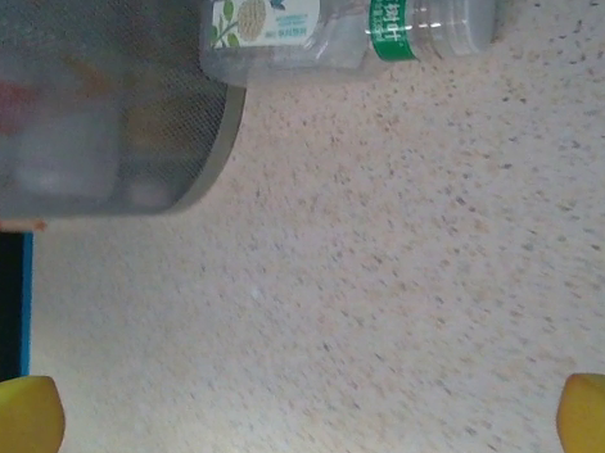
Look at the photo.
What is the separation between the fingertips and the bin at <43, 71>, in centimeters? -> approx. 24.0 cm
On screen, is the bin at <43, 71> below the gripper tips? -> no
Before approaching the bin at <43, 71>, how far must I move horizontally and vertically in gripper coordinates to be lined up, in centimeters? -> left by 13.6 cm, up by 2.5 cm
